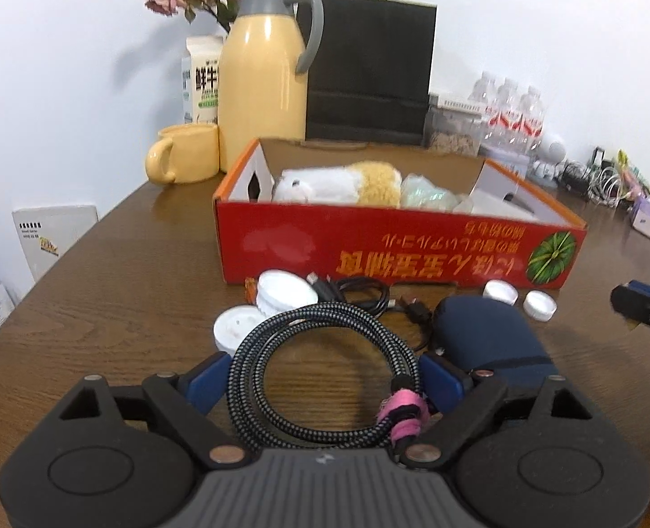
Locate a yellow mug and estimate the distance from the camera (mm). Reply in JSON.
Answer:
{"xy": [184, 159], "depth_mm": 438}

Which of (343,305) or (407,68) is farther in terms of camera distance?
(407,68)

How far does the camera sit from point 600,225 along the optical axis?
0.490 meters

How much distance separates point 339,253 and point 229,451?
0.623 feet

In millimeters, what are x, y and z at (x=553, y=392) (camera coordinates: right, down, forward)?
(65, 36, 74)

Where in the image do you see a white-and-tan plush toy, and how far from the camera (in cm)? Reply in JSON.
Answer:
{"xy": [342, 185], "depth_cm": 28.9}

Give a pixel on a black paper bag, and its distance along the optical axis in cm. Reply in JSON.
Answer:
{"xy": [369, 68], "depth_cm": 52.8}

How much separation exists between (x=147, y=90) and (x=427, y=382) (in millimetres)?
814

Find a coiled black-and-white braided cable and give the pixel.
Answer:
(257, 360)

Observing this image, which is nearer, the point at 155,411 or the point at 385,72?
the point at 155,411

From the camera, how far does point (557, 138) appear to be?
0.617m

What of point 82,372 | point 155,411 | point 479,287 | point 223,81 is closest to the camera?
point 155,411

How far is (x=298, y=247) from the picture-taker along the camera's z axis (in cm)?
23.6

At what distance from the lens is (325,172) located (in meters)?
0.299

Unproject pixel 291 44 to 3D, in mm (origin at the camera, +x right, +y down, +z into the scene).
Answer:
(-47, -312, 401)

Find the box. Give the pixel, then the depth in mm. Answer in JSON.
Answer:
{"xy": [396, 253], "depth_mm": 244}

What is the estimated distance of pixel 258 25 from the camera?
1.245 ft

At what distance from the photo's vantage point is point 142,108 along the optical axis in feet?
2.125

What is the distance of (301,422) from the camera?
0.160 metres

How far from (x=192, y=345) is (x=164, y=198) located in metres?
0.282

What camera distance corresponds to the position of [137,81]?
0.612m

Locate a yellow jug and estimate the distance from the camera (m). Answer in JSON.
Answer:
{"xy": [262, 86], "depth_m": 0.418}

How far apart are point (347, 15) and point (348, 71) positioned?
0.370 ft
